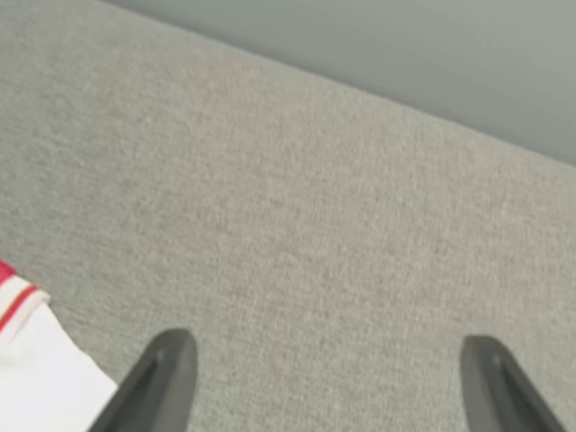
Looking at pixel <442, 429> and pixel <514, 60>, the one further back is pixel <514, 60>.
The picture puts pixel <39, 224> at a depth of 27 centimetres.
Of pixel <83, 81> and pixel <247, 375>, the one in front from the camera's view is pixel <247, 375>.
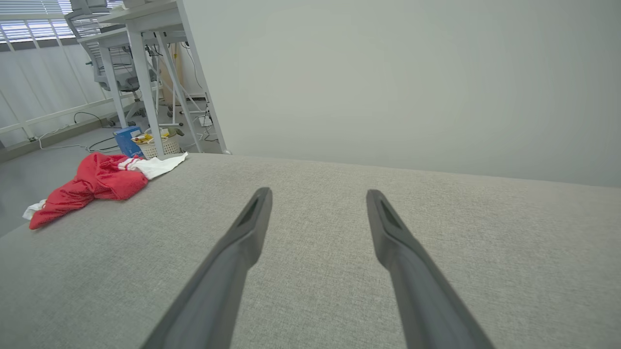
Looking at pixel <451, 122> and pixel <49, 59>, the one further back is pixel <49, 59>.
The picture puts pixel <103, 130> at a depth of 239 centimetres.
Of pixel <523, 151> and pixel <59, 220>, the one in front from the camera's view is pixel <59, 220>.
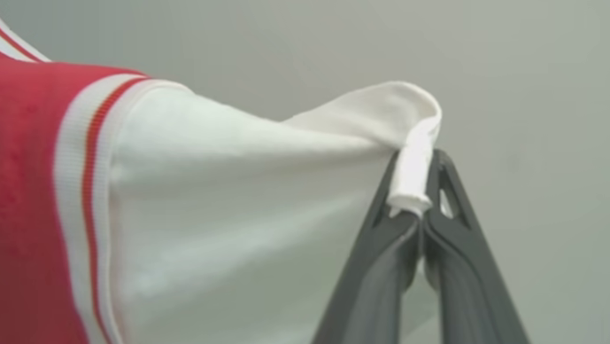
Looking at pixel <330, 19> and pixel <289, 282>, the one further back is pixel <330, 19>.
The picture puts pixel <609, 48> at a depth of 35 centimetres.
Of pixel <516, 122> and pixel <307, 10>, the one in front from the camera's view is pixel <516, 122>.
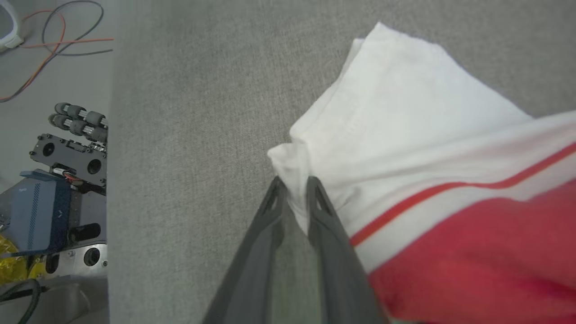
The picture puts pixel <334, 60> at a depth of 12 centimetres.
Of pixel <186, 46> and pixel <344, 201>, the one in front from the camera's view is pixel <344, 201>.
